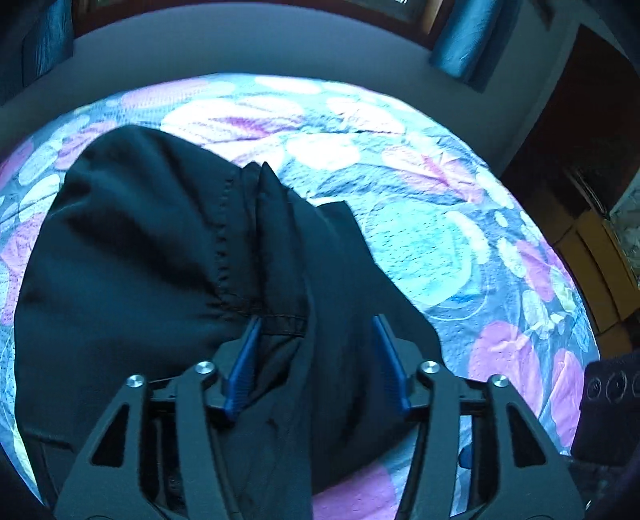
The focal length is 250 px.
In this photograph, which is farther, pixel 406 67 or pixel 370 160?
pixel 406 67

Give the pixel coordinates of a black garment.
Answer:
(140, 260)

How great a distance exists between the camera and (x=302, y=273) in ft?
0.478

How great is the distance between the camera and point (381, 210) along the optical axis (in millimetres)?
262

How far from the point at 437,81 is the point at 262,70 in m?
0.732

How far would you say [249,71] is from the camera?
0.509 meters

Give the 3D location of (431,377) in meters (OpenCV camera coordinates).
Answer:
(0.038, 0.040, 0.070)

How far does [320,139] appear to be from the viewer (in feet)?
1.020

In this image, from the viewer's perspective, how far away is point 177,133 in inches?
9.95

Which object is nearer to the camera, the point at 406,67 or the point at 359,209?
the point at 359,209

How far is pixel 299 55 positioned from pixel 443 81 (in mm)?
660

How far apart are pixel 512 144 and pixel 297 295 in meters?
2.169

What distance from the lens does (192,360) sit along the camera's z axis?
10.9 cm

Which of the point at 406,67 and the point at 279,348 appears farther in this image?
the point at 406,67

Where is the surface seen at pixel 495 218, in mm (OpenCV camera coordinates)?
(302, -70, 337)

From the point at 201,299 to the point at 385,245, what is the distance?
17.4 cm

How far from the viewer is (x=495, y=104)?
0.954m

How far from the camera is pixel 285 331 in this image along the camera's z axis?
128 mm

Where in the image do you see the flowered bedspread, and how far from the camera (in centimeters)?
(420, 240), 25.1 centimeters
